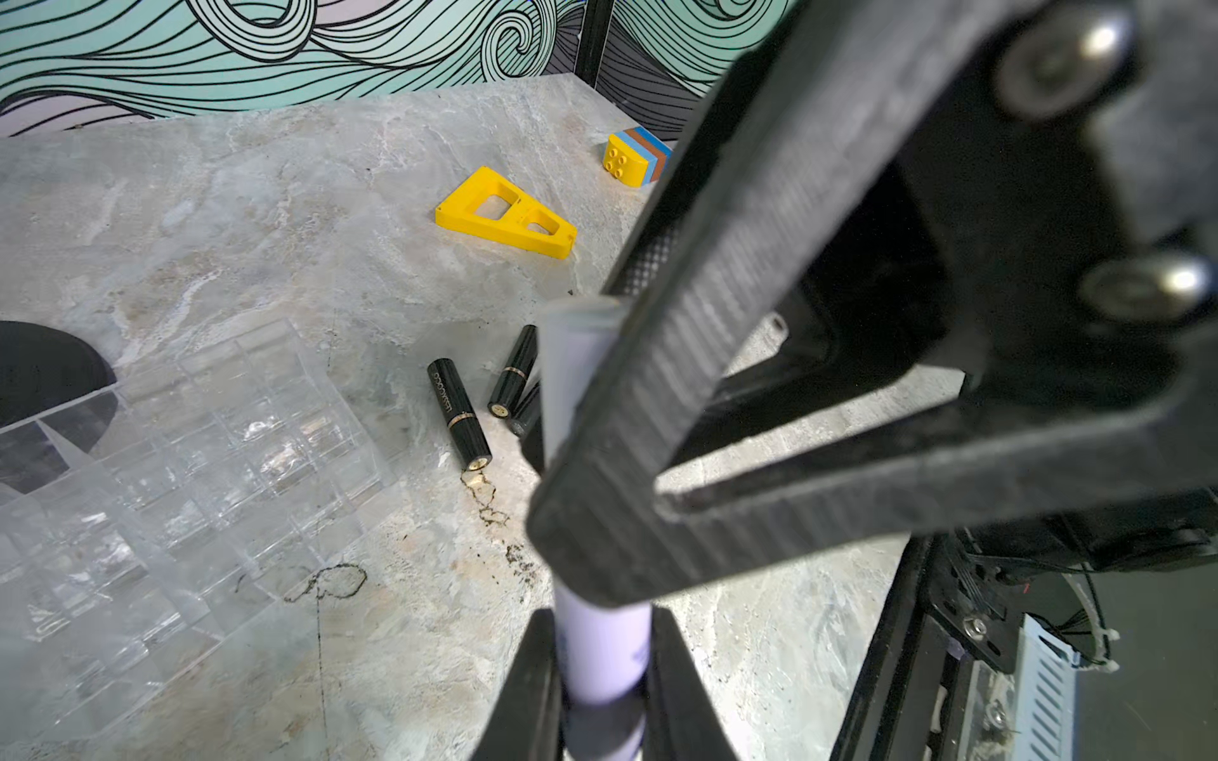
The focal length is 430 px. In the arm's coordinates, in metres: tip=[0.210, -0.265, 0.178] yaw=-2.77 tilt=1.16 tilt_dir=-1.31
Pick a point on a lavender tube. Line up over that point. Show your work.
Lavender tube: pixel (602, 664)
Spot straight below the gripper: (601, 629)
Gap right in the image ≈ -0.008 m
Gap up in the image ≈ -0.011 m
Image right, in the arm's axes = (cos(yaw), sin(yaw)) = (cos(-2.77), sin(-2.77)) = (-0.932, -0.363)
Image up, in the arm's axes = (-sin(yaw), cos(yaw)) = (0.363, -0.932)
Move = gap right · image right + gap up · image up = -0.008 · (-0.932, -0.363) + (-0.011) · (0.363, -0.932) = (0.003, 0.013) m
Goal = tip + move = (0.210, -0.265) + (0.003, 0.013) = (0.213, -0.252) m
Length of the move = √(0.003² + 0.013²) = 0.013 m
Already lined up (within 0.02 m)? 0.013 < 0.02, so yes
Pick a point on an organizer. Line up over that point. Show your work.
Organizer: pixel (196, 428)
Spot straight below the gripper: (601, 629)
Gap right in the image ≈ -0.211 m
Gap up in the image ≈ 0.124 m
Image right, in the arm's axes = (cos(yaw), sin(yaw)) = (cos(-2.77), sin(-2.77)) = (-0.932, -0.363)
Image up, in the arm's axes = (-sin(yaw), cos(yaw)) = (0.363, -0.932)
Move = gap right · image right + gap up · image up = -0.211 · (-0.932, -0.363) + 0.124 · (0.363, -0.932) = (0.242, -0.039) m
Goal = tip + move = (0.210, -0.265) + (0.242, -0.039) = (0.452, -0.304) m
Length of the move = √(0.242² + (-0.039)²) = 0.245 m
Already lined up (within 0.02 m)? 0.245 ≥ 0.02, so no
